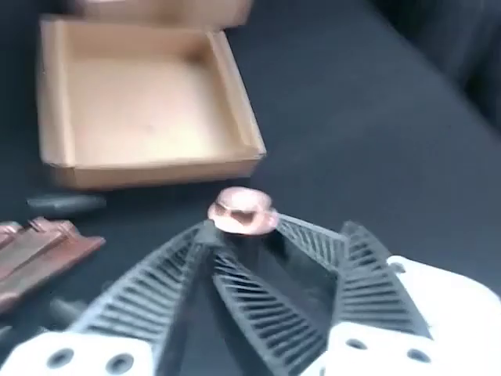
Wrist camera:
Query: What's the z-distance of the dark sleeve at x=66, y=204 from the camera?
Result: 25 cm
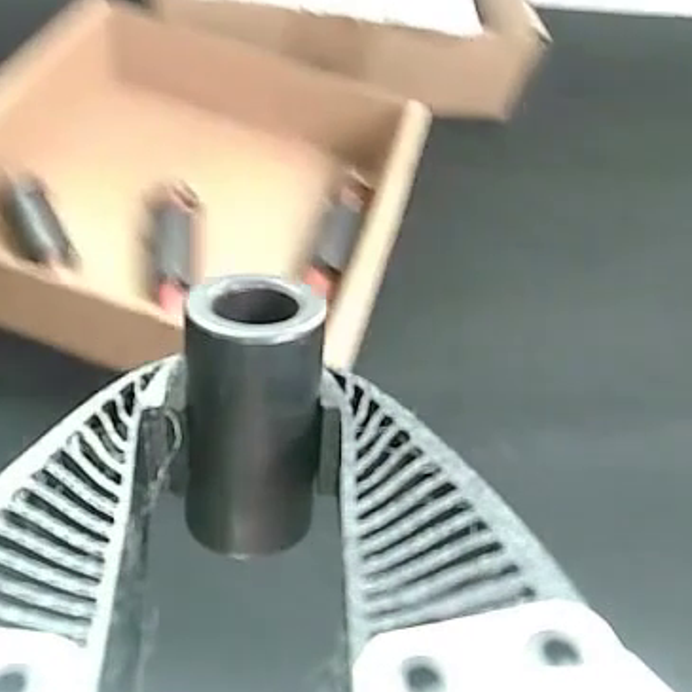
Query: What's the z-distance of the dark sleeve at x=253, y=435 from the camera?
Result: 12 cm
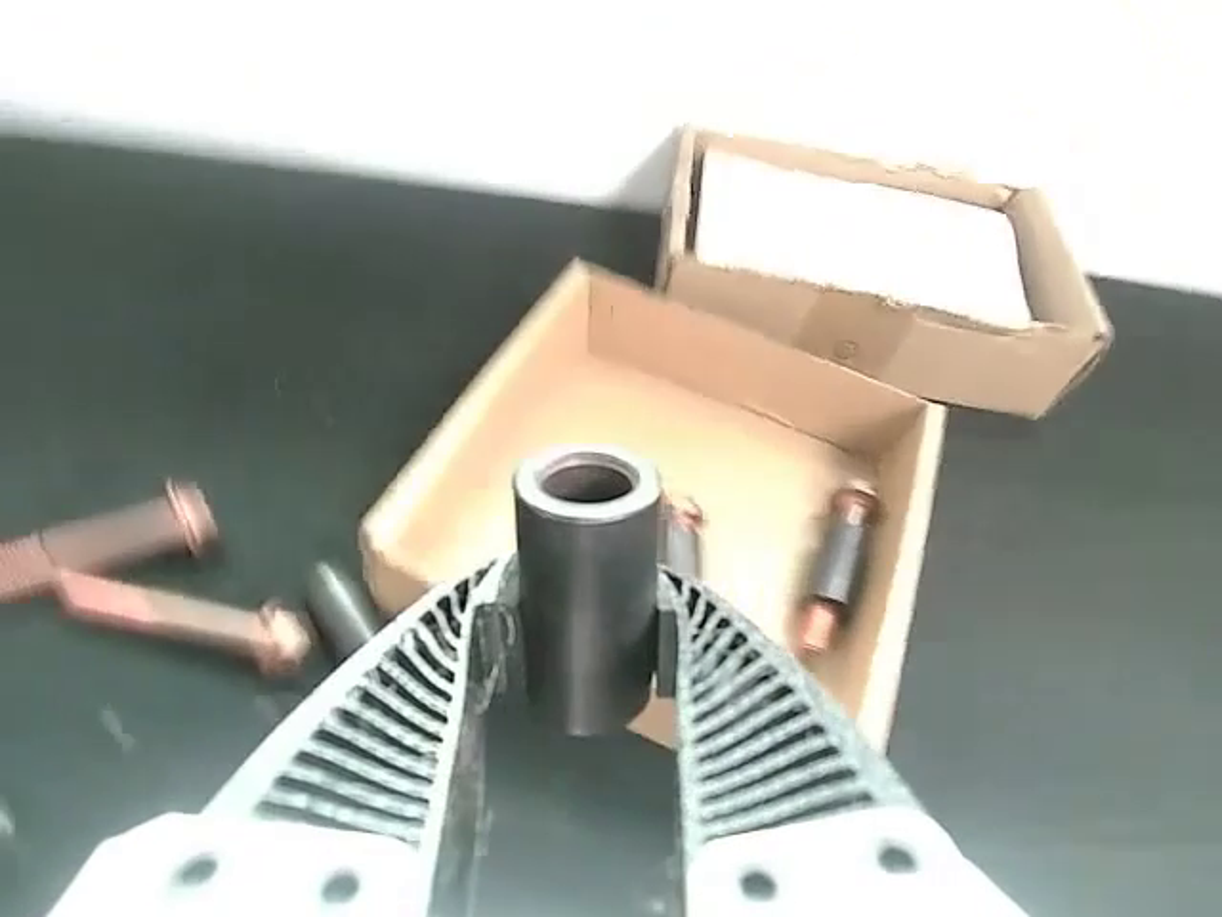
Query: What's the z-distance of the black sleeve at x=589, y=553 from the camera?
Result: 11 cm
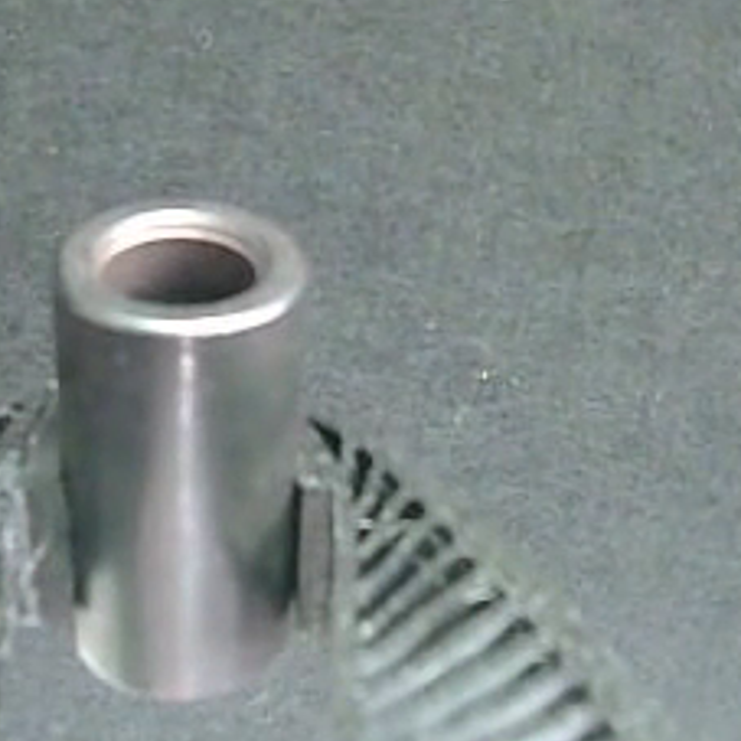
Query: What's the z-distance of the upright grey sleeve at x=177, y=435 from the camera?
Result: 11 cm
